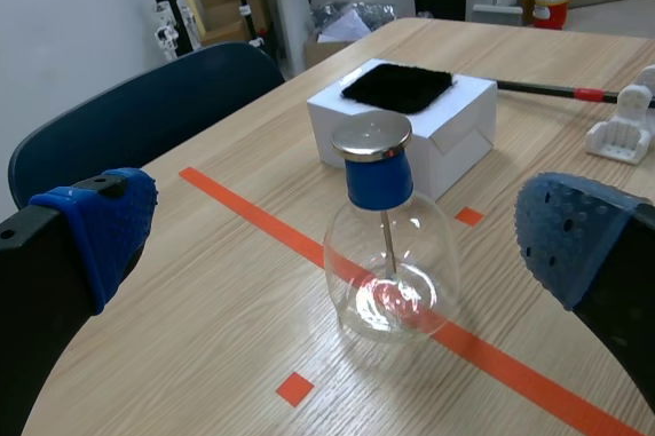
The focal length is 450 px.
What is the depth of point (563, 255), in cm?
9.2
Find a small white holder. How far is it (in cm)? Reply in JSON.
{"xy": [621, 140], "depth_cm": 42.5}
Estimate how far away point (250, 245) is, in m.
0.44
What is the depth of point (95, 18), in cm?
153.4
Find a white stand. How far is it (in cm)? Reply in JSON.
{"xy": [294, 9], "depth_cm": 236.4}
